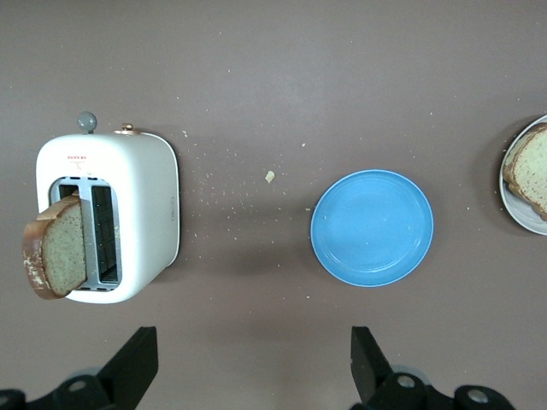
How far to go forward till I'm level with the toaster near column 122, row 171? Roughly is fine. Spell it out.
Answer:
two hundred forty-four millimetres
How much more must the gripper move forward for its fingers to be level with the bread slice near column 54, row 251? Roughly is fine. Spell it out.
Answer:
two hundred two millimetres
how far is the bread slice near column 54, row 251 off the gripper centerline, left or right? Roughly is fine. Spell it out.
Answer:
two hundred thirty-eight millimetres left
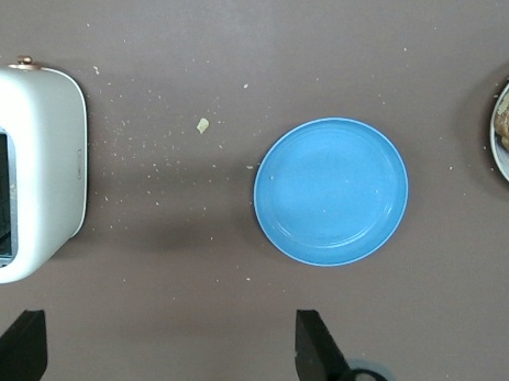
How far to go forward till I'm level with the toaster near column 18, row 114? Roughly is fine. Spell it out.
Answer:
two hundred fifty-one millimetres
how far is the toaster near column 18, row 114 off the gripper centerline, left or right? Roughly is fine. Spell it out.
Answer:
one hundred sixty-four millimetres left
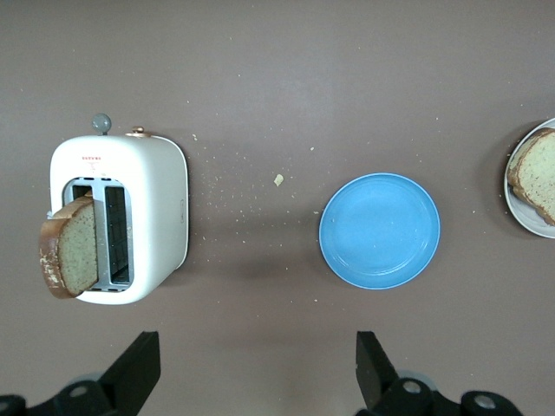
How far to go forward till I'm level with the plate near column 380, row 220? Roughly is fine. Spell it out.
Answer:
four hundred eight millimetres
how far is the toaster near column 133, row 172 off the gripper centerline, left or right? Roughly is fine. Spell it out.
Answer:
one hundred seventy millimetres left
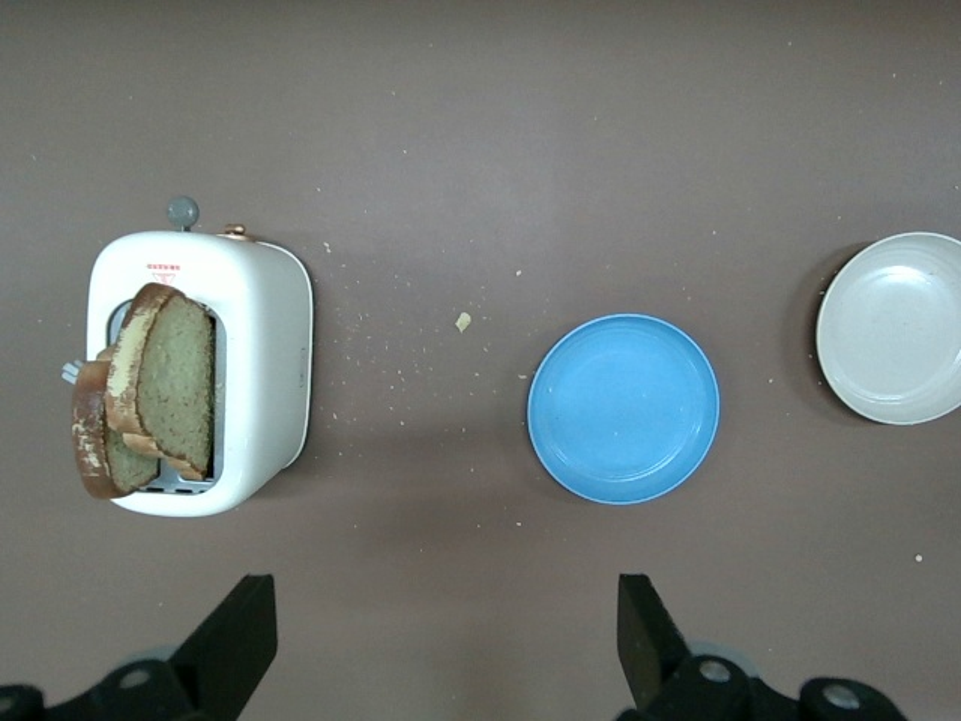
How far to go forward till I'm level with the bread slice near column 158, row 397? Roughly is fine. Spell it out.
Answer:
two hundred fourteen millimetres
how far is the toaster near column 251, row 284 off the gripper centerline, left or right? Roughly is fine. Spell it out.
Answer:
one hundred seventy millimetres left
